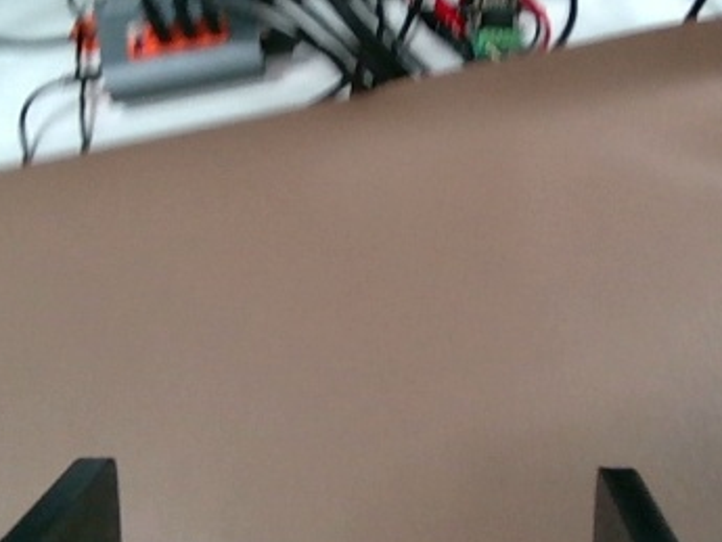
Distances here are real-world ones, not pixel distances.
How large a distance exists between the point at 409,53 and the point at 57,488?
16.04 inches

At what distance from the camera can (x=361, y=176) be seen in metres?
0.475

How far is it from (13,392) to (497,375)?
25.7cm

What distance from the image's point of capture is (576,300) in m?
0.452

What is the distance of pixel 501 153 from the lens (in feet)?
1.565

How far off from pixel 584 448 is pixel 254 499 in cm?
17.3

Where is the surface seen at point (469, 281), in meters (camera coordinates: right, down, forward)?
(0.062, 0.005, 0.456)

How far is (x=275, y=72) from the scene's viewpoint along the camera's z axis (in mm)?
509

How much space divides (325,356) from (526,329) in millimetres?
111

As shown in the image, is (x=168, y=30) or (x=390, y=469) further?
(x=168, y=30)

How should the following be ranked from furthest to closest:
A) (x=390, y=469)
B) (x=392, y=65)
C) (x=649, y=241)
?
(x=392, y=65) → (x=649, y=241) → (x=390, y=469)

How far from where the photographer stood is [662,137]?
47.7 centimetres

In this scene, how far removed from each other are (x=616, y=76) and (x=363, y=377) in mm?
241

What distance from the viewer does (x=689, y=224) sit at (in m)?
0.463

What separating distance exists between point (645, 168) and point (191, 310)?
27.6cm

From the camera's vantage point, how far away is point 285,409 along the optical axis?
17.27 inches

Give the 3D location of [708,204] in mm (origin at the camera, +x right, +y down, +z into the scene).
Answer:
(205, -39, 466)

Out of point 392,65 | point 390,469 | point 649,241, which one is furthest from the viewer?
point 392,65

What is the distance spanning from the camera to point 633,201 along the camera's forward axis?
1.532 ft

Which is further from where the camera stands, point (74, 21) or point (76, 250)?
point (74, 21)

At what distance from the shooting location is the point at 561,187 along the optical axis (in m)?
0.470

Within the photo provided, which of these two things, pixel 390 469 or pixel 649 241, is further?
pixel 649 241

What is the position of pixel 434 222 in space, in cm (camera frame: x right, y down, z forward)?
(4.3, -2.8, 46.6)
